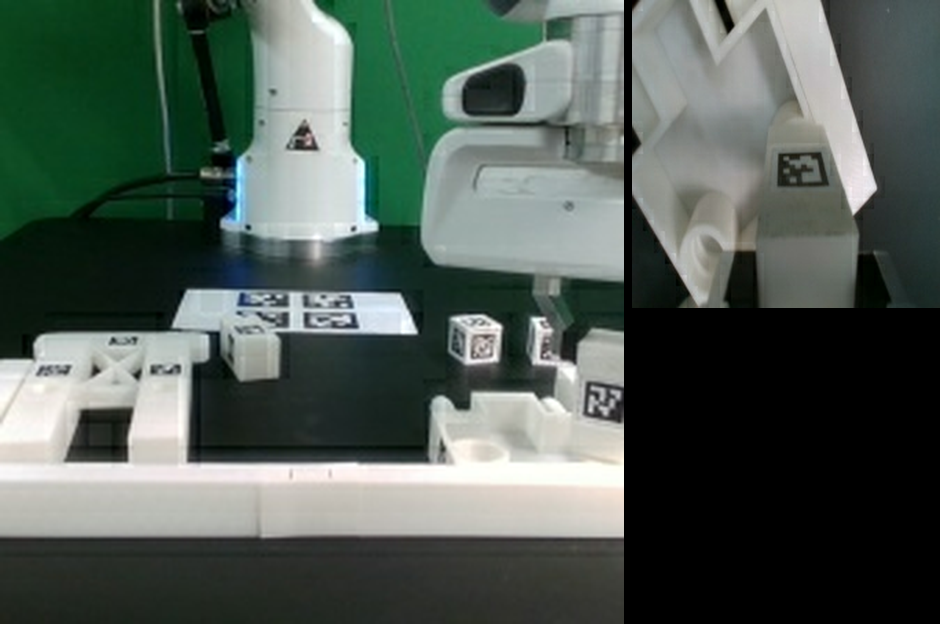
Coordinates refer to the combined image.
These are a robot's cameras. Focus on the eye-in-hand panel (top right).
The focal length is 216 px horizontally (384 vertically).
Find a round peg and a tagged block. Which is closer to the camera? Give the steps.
Round peg: pixel (708, 245), depth: about 16.3 cm
Tagged block: pixel (804, 206), depth: about 7.4 cm
Comparison: 7.4 < 16.3
Closer to the camera: tagged block
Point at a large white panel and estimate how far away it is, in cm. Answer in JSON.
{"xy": [756, 83], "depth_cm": 14.6}
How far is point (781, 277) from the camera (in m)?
0.068
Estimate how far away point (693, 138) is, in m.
0.151
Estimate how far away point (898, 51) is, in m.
0.148
